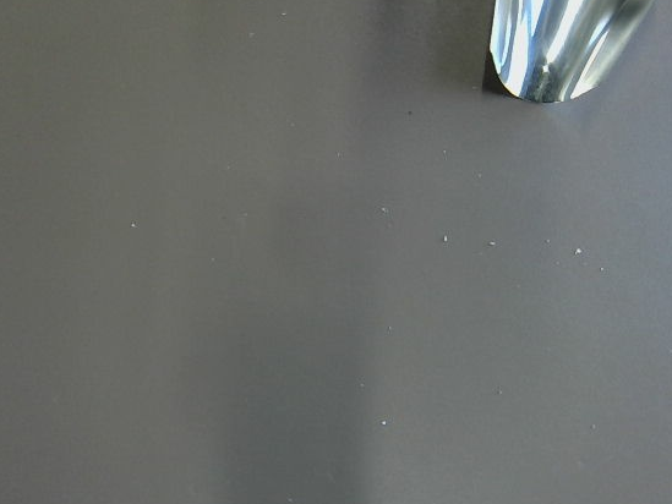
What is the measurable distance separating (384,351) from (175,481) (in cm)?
16.0

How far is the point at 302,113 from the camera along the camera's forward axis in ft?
1.22

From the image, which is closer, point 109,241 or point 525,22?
point 525,22

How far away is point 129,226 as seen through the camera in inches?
14.94

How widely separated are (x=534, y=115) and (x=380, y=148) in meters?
0.10

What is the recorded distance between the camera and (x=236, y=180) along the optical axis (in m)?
0.37

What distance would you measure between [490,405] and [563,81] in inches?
8.01

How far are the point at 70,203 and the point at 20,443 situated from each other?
0.16 metres

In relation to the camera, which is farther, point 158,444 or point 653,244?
point 158,444

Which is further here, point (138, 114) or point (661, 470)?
point (138, 114)

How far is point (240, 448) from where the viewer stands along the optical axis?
36.4cm

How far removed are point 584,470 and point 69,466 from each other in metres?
0.33

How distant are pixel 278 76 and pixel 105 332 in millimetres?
204

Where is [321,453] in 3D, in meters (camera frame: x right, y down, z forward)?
(-0.009, 0.128, 0.358)

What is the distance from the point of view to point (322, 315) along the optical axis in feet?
1.19

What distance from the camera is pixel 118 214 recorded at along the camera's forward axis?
381 mm

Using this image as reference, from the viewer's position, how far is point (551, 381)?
34.6 cm

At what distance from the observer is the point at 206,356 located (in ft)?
1.21

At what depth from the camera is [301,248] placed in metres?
0.37

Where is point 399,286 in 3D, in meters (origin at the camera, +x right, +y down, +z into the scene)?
(0.041, 0.022, 0.359)

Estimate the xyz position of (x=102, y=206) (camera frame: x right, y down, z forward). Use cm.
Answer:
(-15.6, -3.1, 38.2)
